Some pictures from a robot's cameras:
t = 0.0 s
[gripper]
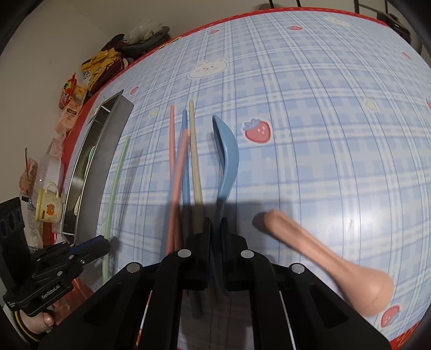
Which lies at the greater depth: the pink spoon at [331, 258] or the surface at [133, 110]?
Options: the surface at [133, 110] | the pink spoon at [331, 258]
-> the surface at [133, 110]
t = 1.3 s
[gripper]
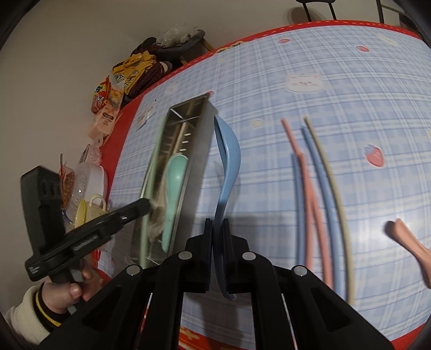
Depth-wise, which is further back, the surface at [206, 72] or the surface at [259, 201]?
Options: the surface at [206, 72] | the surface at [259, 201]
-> the surface at [206, 72]
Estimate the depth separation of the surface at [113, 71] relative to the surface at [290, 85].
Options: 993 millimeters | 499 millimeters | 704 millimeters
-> 499 millimeters
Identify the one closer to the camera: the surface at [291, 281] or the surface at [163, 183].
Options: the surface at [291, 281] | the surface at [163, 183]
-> the surface at [291, 281]
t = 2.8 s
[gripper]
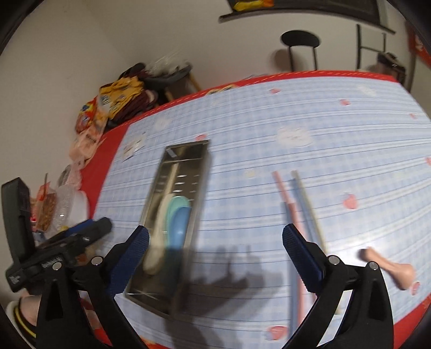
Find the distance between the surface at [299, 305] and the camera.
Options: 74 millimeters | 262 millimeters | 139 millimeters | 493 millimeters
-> 139 millimeters
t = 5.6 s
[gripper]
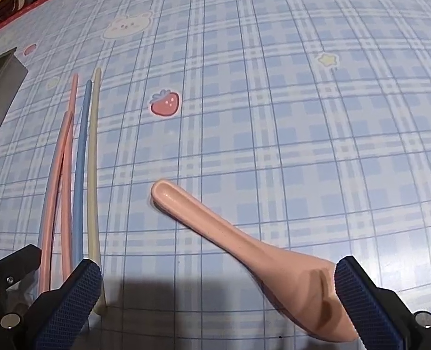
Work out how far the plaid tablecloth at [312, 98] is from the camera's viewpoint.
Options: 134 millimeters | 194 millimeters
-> 194 millimeters
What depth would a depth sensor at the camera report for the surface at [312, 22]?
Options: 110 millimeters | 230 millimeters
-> 230 millimeters
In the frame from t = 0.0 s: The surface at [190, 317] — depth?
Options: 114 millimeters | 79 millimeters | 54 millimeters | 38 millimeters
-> 114 millimeters
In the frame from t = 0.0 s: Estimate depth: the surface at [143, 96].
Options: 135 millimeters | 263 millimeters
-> 263 millimeters
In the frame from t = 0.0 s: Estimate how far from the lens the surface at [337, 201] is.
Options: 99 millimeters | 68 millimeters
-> 99 millimeters
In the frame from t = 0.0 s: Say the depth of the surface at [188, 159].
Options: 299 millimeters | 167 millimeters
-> 167 millimeters
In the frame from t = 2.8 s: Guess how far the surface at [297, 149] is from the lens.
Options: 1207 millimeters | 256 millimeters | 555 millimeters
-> 256 millimeters
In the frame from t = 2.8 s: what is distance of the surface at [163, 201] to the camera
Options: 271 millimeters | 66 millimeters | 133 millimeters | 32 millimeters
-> 271 millimeters
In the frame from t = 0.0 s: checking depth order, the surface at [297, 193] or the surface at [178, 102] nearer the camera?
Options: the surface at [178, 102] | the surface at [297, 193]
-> the surface at [297, 193]
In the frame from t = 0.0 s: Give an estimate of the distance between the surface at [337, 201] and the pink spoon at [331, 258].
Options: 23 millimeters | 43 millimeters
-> 43 millimeters
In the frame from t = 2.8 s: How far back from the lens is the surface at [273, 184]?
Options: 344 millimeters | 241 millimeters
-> 241 millimeters
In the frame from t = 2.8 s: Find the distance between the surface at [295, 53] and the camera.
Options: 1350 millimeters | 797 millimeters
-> 797 millimeters
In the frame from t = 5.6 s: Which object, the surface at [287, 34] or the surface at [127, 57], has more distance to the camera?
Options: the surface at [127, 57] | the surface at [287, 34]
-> the surface at [127, 57]
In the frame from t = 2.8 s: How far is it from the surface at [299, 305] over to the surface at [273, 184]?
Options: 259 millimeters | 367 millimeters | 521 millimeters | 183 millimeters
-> 183 millimeters
